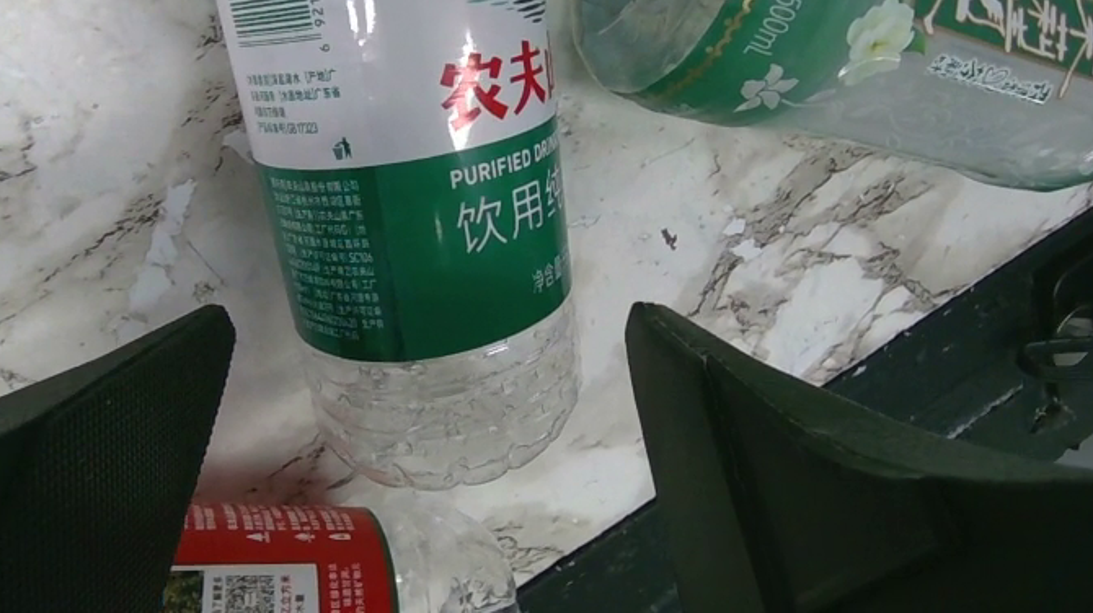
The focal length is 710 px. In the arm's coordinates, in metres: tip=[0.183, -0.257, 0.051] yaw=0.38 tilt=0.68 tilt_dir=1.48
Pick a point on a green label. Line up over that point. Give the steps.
Green label: pixel (423, 255)
Spot straight below the gripper: (427, 318)
Error right in the picture ~ -0.006 m
Error up in the picture ~ 0.020 m
Picture right, in the arm's axes = (cos(yaw), sin(yaw)) = (cos(0.38), sin(0.38)) = (0.929, 0.371)
Picture up, in the arm's axes = (-sin(yaw), cos(yaw)) = (-0.371, 0.929)
Move = error right * picture right + error up * picture up = -0.006 * (0.929, 0.371) + 0.020 * (-0.371, 0.929) = (-0.013, 0.016) m
New position = tip + move = (0.183, -0.257) + (-0.013, 0.016) = (0.170, -0.241) m
Distance to move = sqrt((-0.013)**2 + 0.016**2) = 0.021 m
Lined up before moving (within 0.02 m)? 0.021 >= 0.02, so no
